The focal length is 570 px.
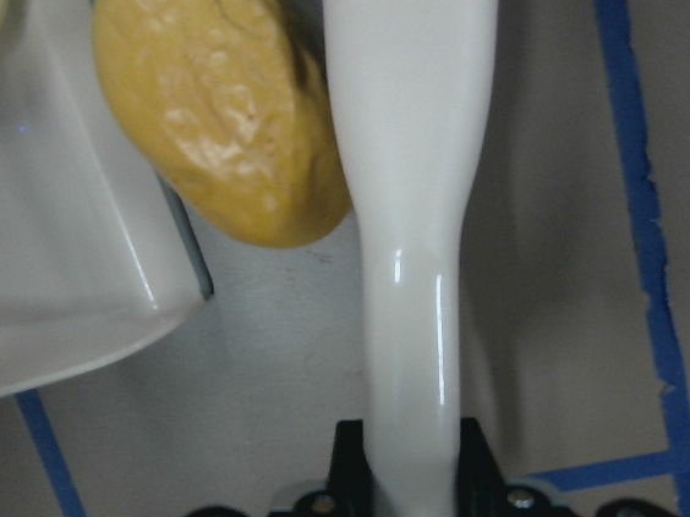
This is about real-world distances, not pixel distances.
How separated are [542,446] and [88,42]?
0.214m

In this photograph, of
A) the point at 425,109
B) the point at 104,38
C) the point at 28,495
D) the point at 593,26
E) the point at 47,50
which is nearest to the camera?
the point at 425,109

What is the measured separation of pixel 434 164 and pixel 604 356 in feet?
0.384

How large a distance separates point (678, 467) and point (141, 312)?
0.674 feet

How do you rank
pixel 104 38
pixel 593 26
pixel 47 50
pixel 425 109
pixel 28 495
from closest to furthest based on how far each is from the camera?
pixel 425 109 → pixel 104 38 → pixel 593 26 → pixel 47 50 → pixel 28 495

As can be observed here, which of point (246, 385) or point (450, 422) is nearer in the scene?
point (450, 422)

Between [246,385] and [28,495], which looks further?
[28,495]

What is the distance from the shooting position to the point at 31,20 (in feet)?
0.634

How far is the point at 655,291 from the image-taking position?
0.629 feet

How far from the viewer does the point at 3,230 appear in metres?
0.212

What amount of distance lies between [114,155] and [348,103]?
109 millimetres

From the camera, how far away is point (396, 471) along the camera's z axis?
5.15 inches

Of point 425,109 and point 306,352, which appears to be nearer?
point 425,109

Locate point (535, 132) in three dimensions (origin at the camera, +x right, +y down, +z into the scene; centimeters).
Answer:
(6.2, -4.1, 18.4)

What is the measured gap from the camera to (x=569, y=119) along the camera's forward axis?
18.2 centimetres

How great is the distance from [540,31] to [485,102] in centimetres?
6.9

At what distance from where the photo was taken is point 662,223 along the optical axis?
0.186 m

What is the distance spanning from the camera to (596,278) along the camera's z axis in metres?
0.193

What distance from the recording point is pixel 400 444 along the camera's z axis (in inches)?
5.11

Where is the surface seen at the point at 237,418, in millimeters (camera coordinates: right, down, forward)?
(-41, 61, 220)

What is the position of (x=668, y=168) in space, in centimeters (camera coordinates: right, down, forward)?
(10.6, -3.0, 18.2)

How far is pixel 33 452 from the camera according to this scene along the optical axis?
0.233 metres

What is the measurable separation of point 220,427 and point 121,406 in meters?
0.039
